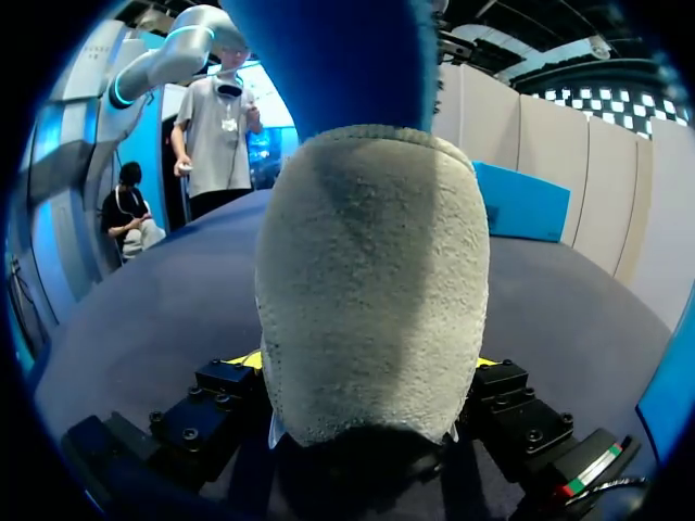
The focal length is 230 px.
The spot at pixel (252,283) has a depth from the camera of 8.7 inches.
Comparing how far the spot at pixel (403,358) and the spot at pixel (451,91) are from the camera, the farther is the spot at pixel (451,91).
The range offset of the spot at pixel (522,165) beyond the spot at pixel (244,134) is 28.0 inches.
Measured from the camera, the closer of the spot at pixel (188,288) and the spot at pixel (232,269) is the spot at pixel (188,288).
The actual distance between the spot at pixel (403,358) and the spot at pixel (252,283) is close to 8.3 inches.
